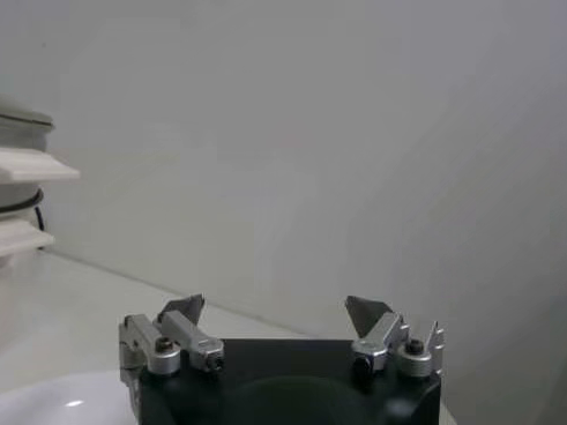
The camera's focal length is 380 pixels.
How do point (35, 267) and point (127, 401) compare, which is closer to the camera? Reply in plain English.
Pretty sure it's point (127, 401).
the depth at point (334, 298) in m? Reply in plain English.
The depth is 0.581 m.
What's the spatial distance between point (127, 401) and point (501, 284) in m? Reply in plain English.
Just about 0.516 m.
